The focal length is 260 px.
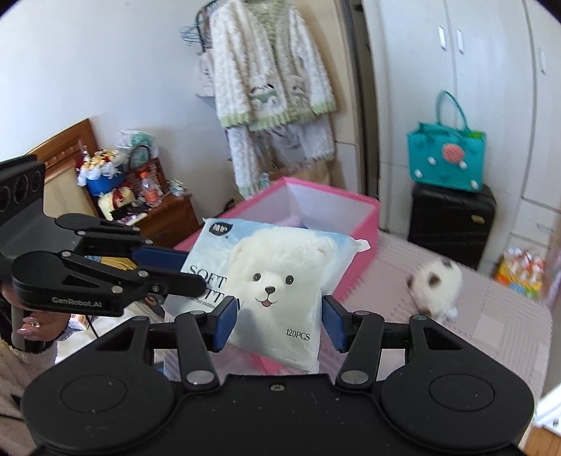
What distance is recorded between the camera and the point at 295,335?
0.502 feet

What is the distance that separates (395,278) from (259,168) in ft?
2.913

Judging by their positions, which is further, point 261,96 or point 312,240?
point 261,96

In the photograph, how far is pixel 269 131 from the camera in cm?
145.3

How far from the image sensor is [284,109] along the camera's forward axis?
0.968 metres

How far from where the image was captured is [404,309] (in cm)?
33.3

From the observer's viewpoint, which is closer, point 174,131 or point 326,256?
point 326,256

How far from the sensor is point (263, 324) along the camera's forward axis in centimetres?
16.4

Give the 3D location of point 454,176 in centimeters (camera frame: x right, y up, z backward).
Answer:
(61.5, 23.1, -73.1)

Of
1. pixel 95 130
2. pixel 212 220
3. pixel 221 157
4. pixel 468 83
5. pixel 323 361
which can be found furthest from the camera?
pixel 221 157

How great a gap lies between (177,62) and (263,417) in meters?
1.587

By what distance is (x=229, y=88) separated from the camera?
83.6cm

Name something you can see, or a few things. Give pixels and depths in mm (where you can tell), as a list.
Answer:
- fluffy jacket [270, 67]: 865 mm
- cluttered wooden nightstand [164, 216]: 1096 mm
- pack [277, 280]: 172 mm
- pink box [364, 210]
- white-and-brown plush [437, 283]: 287 mm

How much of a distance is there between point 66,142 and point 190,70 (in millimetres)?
786

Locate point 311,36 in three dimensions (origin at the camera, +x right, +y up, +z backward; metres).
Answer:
(0.150, 0.908, -0.879)

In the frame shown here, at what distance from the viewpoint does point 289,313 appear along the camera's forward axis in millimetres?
160

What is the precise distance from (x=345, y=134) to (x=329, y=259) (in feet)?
4.038

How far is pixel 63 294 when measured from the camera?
109mm
